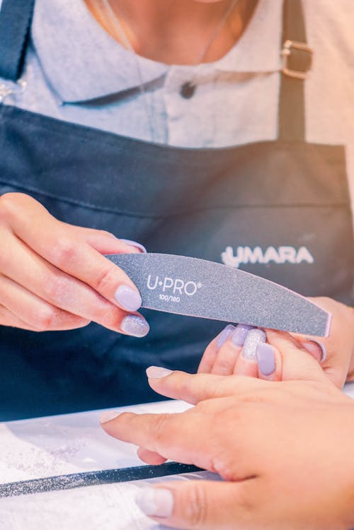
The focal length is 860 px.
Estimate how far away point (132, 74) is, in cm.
72.3
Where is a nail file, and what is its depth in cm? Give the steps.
Location: (221, 293)
Endpoints: (108, 257), (329, 323)
Size in pixels = √((329 - 108)² + (323 - 257)²) = 231 px
Actual size ≈ 14.8 cm
Distance = focal length × actual size / size in pixels = 860 × 14.8 / 231 = 55.1 cm
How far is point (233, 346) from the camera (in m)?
0.588
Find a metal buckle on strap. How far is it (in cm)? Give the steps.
Location: (287, 58)
Endpoints: (294, 40), (296, 78)
Size in pixels = √((296 - 294)² + (78 - 40)²) = 38 px
Actual size ≈ 3.4 cm
Distance = focal length × actual size / size in pixels = 860 × 3.4 / 38 = 76.9 cm
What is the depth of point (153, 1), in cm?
72.9
